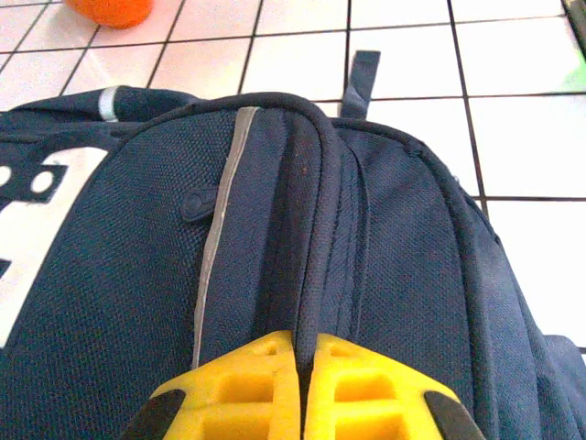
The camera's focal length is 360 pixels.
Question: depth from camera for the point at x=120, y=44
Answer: About 41.1 centimetres.

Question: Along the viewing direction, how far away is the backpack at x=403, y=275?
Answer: It's 11.1 centimetres away.

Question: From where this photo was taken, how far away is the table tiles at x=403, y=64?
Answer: Maybe 33.0 centimetres.

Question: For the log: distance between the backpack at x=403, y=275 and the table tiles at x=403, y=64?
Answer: They're about 27.9 centimetres apart.

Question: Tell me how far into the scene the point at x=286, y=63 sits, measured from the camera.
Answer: Roughly 35.4 centimetres.

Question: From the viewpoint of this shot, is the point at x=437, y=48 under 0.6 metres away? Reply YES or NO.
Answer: YES

